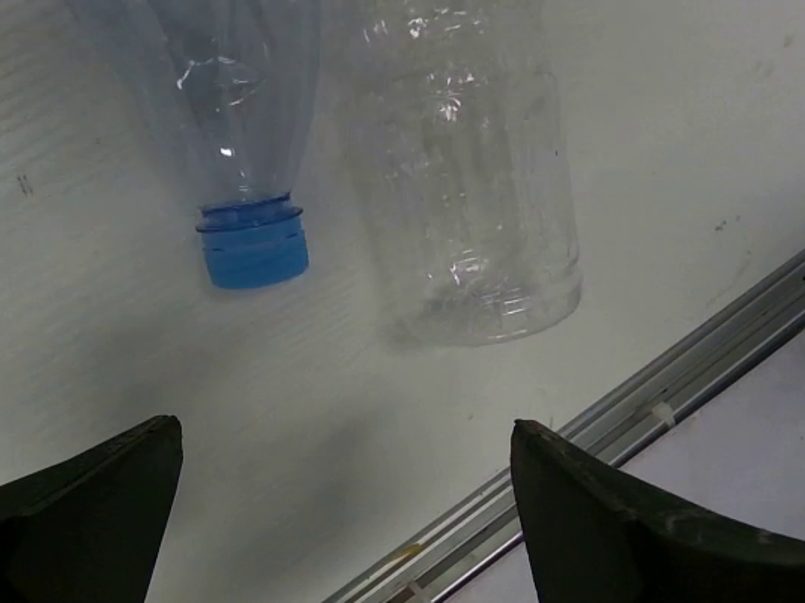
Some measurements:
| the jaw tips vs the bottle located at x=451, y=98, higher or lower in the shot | lower |
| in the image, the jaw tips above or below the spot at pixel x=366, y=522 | above |
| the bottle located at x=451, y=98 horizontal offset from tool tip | right 3.7 centimeters |
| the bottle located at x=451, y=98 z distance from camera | 22.1 centimeters |
